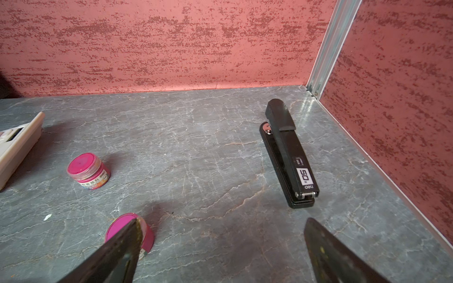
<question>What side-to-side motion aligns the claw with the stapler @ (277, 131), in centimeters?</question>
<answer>Roughly 7.6 centimeters right.</answer>
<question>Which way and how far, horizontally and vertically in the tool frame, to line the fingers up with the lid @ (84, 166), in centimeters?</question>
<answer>Move 17.6 centimeters left and 3.0 centimeters down.</answer>
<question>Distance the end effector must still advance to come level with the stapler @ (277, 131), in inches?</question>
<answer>I'd say 5.8 inches.</answer>
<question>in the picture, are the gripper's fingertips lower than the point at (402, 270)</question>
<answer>No.</answer>
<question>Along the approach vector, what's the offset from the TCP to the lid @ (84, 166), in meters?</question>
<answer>Still 0.099 meters.</answer>
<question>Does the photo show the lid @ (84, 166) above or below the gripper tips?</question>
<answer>In the photo, the lid @ (84, 166) is above the gripper tips.</answer>
